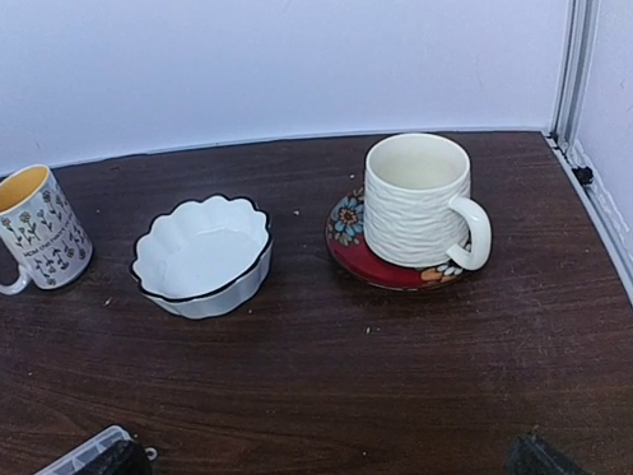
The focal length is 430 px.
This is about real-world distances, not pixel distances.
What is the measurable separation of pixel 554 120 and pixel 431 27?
0.768 feet

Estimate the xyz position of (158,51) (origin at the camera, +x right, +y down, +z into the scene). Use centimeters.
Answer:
(-22.3, -26.3, 54.5)

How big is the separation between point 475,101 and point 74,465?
0.626 metres

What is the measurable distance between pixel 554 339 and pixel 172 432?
0.317 metres

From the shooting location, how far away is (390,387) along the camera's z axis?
310 millimetres

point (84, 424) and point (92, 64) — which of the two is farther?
point (92, 64)

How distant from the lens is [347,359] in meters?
0.334

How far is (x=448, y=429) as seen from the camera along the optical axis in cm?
27.8

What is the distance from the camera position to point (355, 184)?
49.8 centimetres

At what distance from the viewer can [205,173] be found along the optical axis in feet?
1.840

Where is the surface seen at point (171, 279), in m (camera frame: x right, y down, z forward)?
(-0.144, 0.041, 0.411)

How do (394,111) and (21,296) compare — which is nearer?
(21,296)

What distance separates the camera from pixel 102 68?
564 mm

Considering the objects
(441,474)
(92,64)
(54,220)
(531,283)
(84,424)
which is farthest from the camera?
(92,64)

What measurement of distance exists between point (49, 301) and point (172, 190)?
8.41 inches

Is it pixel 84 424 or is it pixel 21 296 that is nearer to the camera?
pixel 84 424

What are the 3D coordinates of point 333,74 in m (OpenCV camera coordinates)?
(0.022, -0.220, 0.555)

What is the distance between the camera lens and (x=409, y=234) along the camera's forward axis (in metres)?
0.357

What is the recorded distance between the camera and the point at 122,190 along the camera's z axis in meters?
0.564

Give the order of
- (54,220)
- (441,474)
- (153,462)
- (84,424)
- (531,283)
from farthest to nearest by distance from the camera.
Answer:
(54,220) → (531,283) → (84,424) → (153,462) → (441,474)

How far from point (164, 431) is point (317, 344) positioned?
14.4 centimetres

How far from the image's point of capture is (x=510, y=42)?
494 millimetres

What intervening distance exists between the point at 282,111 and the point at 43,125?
428mm
